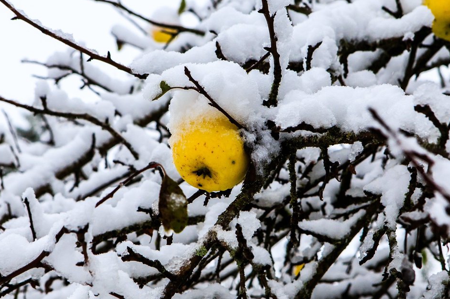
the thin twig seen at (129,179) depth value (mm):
501
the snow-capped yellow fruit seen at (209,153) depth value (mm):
534
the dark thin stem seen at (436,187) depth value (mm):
352
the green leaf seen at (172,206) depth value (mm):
471
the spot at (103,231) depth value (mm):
694
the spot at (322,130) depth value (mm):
539
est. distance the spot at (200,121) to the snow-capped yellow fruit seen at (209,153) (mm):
35
